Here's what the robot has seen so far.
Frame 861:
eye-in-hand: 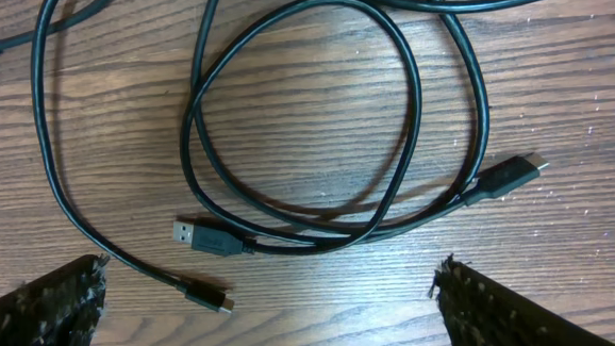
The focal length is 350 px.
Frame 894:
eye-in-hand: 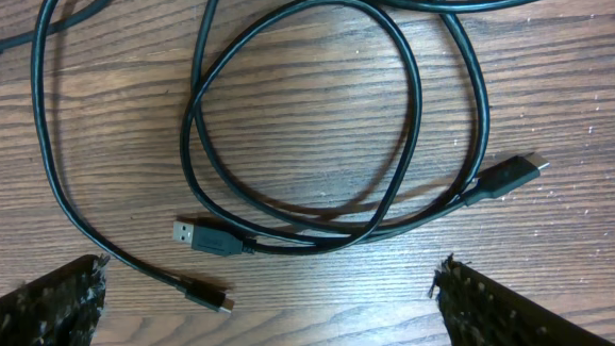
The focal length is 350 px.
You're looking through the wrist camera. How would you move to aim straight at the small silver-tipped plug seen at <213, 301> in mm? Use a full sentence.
To point right at the small silver-tipped plug seen at <213, 301>, I need to shift 38 mm left and 100 mm down.
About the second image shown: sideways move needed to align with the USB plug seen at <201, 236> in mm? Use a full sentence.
The off-center distance of the USB plug seen at <201, 236> from the gripper centerline is 42 mm left.
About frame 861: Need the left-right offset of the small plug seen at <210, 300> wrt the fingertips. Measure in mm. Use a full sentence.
The horizontal offset in the image from the tool tip to the small plug seen at <210, 300> is 40 mm left.
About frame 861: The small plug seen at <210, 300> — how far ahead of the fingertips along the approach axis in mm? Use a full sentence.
Along the gripper's pointing direction, the small plug seen at <210, 300> lies ahead of the fingertips by 79 mm.
